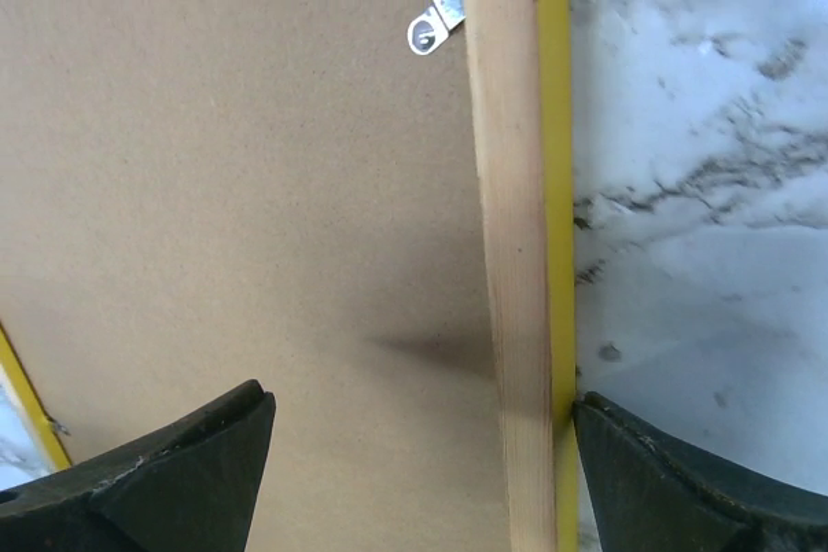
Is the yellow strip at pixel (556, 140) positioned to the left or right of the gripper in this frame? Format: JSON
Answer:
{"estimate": "right"}
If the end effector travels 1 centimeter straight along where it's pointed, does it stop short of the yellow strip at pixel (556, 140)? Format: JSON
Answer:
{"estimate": true}
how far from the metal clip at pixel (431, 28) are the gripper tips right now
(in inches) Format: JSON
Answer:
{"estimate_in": 4}
